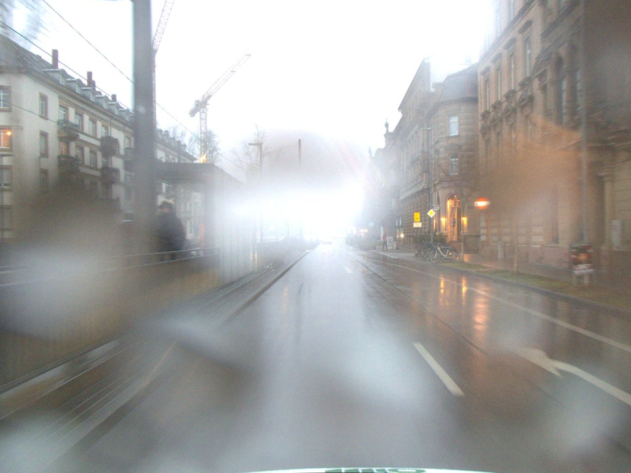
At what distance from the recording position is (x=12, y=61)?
6.43 meters

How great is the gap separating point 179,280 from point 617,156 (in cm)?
1817

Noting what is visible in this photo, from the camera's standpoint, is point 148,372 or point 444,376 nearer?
point 148,372

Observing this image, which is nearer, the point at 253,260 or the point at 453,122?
the point at 253,260

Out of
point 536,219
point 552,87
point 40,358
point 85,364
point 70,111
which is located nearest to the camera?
point 40,358

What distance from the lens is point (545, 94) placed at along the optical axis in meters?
29.6

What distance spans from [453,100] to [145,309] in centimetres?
5354

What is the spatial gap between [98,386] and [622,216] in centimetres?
2052

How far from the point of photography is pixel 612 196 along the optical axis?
73.4 feet

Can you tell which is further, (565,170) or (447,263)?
(447,263)

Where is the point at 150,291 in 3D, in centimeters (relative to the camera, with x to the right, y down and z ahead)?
(-215, 68, 838)

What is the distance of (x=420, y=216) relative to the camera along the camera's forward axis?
45429 millimetres

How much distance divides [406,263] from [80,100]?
38162 mm

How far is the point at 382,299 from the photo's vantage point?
151ft

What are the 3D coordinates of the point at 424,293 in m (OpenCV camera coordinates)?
(7.58, 3.75, 44.03)

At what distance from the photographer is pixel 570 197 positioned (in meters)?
26.3

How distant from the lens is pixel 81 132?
65.8m

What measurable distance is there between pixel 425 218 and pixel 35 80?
128 feet

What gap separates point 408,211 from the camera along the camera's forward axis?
150 feet

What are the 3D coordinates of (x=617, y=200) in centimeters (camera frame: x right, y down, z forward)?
(1078, -122, 2228)

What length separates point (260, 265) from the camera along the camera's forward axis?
71.7 ft

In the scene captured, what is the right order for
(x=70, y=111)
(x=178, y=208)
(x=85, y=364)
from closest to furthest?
(x=85, y=364) → (x=178, y=208) → (x=70, y=111)

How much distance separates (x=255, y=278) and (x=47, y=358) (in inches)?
540
